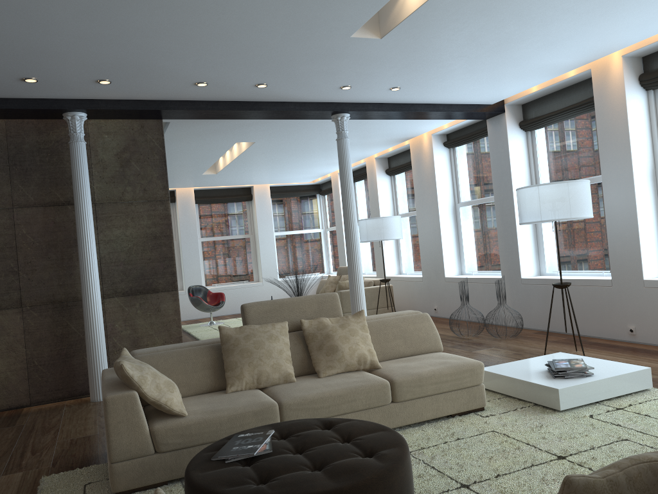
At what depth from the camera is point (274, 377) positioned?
3913 millimetres

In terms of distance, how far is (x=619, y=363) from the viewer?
4457 millimetres

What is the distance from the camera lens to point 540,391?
4.08 metres

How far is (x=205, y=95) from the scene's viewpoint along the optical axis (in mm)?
5898

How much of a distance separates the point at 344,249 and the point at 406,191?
255 cm

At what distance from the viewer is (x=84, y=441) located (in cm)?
436

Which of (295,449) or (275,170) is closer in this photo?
(295,449)

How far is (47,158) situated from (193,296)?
5684 mm

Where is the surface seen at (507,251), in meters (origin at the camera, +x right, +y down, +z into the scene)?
(2.44, 0.07, 7.78)

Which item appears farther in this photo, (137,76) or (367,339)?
(137,76)

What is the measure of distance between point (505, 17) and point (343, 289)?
5863 millimetres

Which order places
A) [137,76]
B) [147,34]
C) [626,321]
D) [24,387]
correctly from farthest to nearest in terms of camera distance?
1. [626,321]
2. [24,387]
3. [137,76]
4. [147,34]

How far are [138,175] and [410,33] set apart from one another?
10.8 ft

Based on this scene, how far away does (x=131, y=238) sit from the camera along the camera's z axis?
20.2 ft

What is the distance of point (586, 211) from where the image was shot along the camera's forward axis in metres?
5.45

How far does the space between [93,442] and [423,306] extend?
6583 millimetres

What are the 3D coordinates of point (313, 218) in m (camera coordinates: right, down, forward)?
(-0.39, -0.73, 14.62)

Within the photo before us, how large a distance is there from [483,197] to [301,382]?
5.72 meters

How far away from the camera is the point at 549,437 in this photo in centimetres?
347

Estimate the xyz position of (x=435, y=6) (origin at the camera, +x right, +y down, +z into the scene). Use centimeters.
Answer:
(78, -177, 420)

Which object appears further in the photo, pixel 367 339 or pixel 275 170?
pixel 275 170

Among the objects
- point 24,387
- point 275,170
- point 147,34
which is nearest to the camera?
point 147,34

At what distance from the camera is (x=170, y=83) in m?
5.40
